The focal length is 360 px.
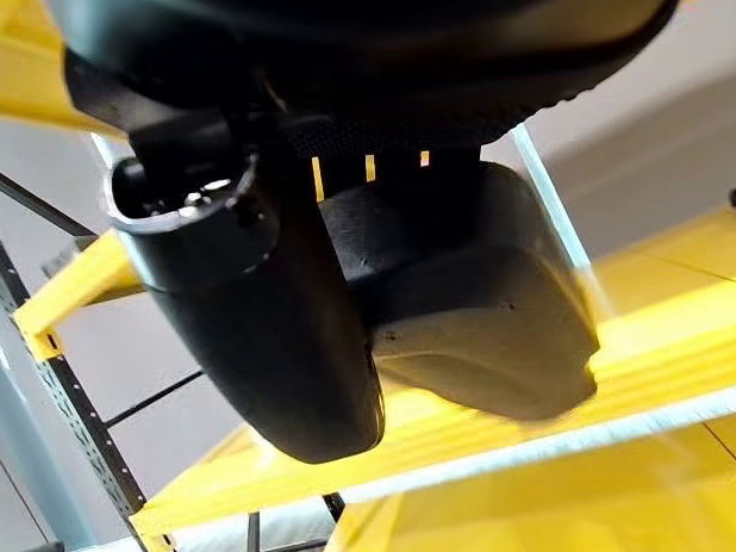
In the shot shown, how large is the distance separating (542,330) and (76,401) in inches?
31.36

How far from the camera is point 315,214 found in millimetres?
68

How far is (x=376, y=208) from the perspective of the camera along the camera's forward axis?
0.323 ft

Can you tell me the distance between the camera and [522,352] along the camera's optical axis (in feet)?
0.326

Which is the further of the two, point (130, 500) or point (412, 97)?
point (130, 500)

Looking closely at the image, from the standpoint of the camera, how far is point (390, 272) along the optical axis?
0.084 metres

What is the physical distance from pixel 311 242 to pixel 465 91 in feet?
0.114

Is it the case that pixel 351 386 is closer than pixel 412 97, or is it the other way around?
pixel 412 97

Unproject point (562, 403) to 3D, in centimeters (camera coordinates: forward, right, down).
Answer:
(13.8, 7.5, 4.9)

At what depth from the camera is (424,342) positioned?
0.288ft

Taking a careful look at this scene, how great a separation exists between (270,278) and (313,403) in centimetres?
3.5

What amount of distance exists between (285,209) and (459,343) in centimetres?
5.6

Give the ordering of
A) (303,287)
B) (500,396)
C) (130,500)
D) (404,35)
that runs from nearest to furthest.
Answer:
1. (404,35)
2. (303,287)
3. (500,396)
4. (130,500)

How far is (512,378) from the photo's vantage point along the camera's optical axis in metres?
0.110

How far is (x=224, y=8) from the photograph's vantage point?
0.042 m

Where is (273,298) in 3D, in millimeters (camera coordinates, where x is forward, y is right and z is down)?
(63, -17, 4)

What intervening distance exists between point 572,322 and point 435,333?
0.150 feet

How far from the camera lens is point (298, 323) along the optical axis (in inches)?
2.67

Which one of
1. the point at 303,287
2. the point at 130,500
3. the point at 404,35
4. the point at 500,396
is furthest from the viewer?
the point at 130,500

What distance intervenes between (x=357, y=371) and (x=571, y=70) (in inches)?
2.67

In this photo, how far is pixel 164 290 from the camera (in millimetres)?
59

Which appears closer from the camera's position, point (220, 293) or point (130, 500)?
point (220, 293)

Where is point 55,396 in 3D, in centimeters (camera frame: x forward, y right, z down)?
(61.0, -54.7, 21.1)
